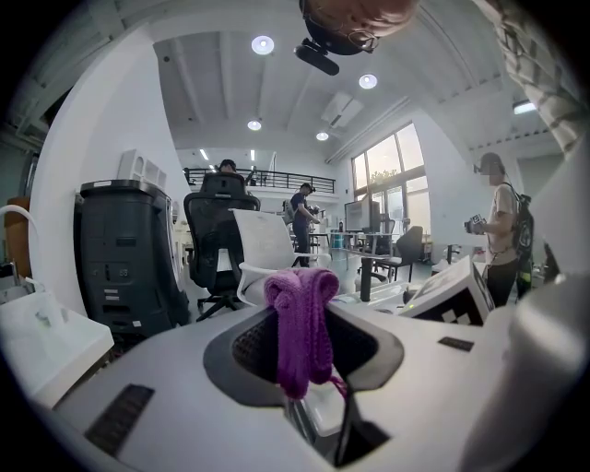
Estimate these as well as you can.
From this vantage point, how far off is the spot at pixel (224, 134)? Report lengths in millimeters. Estimated at 4600 millimeters.
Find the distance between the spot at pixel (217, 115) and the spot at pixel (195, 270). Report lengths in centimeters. Looks like 635.1 centimeters.
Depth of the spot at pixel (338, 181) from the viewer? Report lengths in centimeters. Somewhere near 621.4 centimeters.
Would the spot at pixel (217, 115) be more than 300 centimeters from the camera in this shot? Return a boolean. True
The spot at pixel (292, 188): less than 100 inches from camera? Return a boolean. False
